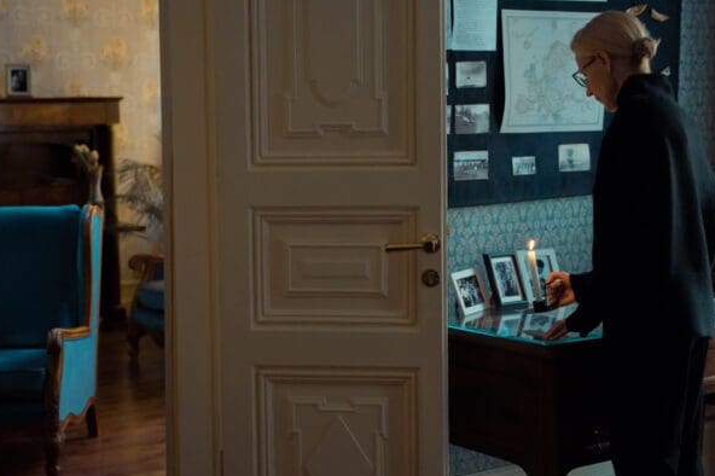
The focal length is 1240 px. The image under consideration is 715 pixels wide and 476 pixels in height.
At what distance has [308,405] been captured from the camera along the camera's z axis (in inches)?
134

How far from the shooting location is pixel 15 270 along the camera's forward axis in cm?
535

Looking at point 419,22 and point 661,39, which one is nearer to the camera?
point 419,22

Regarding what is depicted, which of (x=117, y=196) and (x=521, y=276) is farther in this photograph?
(x=117, y=196)

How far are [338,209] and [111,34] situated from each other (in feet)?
17.6

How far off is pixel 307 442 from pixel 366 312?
1.32 feet

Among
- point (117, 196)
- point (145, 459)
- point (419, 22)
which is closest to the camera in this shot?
point (419, 22)

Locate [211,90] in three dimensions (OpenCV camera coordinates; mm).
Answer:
(-399, -406, 3393)

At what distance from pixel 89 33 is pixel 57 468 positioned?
13.3 ft

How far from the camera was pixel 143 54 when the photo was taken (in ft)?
27.7

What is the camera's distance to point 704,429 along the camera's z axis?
463 cm

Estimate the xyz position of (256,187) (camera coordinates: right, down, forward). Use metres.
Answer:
(-0.27, -0.14, 3.34)

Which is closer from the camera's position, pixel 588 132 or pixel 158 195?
pixel 588 132

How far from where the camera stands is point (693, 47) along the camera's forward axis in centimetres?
460

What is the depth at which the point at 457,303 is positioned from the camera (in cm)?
387

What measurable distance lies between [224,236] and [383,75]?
2.01ft

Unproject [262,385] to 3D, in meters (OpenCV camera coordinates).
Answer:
(-0.26, 0.41, 3.41)

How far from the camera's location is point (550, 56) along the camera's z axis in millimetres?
4120

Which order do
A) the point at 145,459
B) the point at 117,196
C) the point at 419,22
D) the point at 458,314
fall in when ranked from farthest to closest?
the point at 117,196, the point at 145,459, the point at 458,314, the point at 419,22

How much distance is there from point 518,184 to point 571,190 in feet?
0.81

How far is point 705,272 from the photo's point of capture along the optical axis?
123 inches

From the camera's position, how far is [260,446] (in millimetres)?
3428

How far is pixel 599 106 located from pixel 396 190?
4.10 ft
